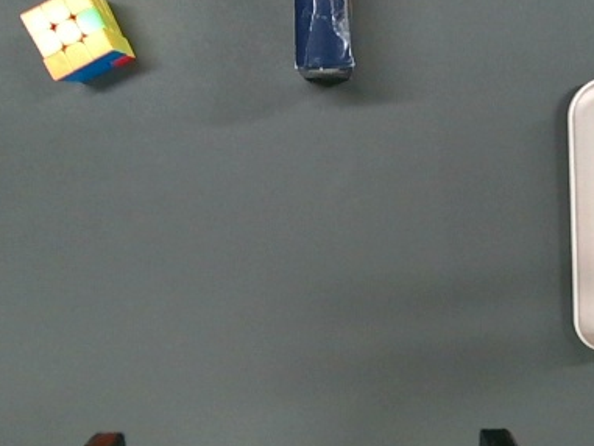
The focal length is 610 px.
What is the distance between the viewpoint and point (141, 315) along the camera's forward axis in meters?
0.594

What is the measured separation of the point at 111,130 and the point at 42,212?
0.335 feet

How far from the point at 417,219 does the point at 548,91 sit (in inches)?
6.62

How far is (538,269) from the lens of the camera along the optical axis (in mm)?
572

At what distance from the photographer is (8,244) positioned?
0.586m

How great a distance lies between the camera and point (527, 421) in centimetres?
59.9

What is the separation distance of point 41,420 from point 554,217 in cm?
54.4

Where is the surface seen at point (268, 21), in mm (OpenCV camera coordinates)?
(-24, -178, 542)

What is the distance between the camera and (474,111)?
1.802ft

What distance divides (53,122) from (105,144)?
4.9 centimetres

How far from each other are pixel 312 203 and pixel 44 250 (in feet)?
0.841

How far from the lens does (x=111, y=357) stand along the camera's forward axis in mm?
604

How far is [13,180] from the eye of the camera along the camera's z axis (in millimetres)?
576

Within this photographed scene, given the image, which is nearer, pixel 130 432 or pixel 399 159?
pixel 399 159

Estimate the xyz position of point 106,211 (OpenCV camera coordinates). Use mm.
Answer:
(-176, -11, 577)

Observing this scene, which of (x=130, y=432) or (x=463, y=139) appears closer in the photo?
(x=463, y=139)

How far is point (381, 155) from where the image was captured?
0.559m

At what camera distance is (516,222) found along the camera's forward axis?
0.565 m

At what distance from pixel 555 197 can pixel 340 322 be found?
23.9 centimetres

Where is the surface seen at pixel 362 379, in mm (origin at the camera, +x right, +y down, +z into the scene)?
(66, 157, 597)

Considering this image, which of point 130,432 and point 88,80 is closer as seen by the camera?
point 88,80
